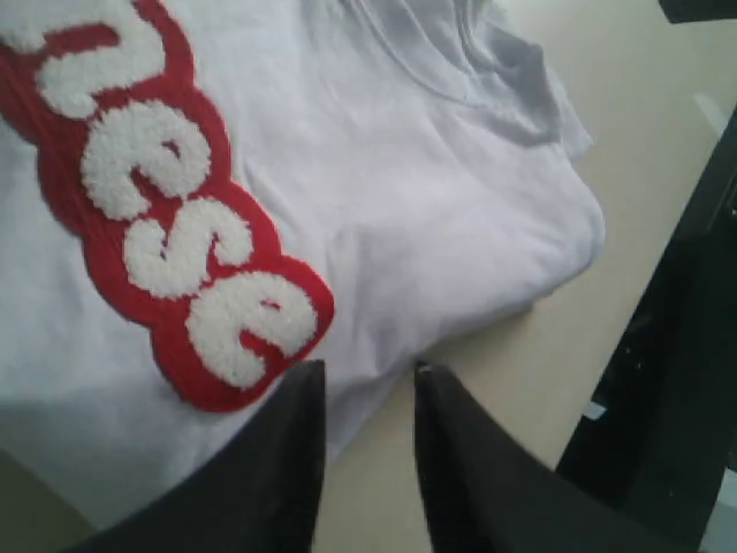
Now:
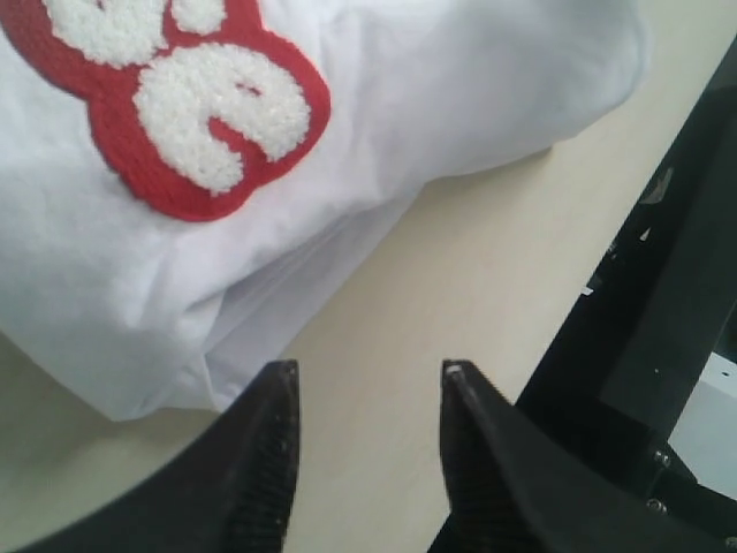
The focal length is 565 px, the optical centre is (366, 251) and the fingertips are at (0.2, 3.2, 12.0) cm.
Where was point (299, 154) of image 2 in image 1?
[309, 349]
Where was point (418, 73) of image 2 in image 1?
[404, 269]
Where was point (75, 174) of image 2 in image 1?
[140, 387]
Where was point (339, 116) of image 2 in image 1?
[341, 315]
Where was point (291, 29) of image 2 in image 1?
[303, 250]
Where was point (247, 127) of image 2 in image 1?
[269, 335]
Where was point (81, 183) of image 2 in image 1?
[144, 394]
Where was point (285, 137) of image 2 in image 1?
[298, 339]
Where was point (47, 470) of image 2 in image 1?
out of view
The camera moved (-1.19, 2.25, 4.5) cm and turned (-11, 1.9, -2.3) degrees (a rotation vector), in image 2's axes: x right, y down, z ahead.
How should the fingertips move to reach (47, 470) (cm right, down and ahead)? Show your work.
Same point in image 1: out of view, so can't triangulate
Depth ≈ 18.8 cm
Right of the camera = (x - centre x) * depth / focal length = (47 - 366) * 18.8 / 565 = -10.6 cm
Down from the camera = (y - centre y) * depth / focal length = (470 - 251) * 18.8 / 565 = 7.3 cm
From the fingertips = (right, down, depth) - fingertips = (-10.6, 7.3, 18.8) - (0.2, 3.2, 12.0) = (-10.8, 4.1, 6.8) cm
Would the fingertips close on that exact spot? no
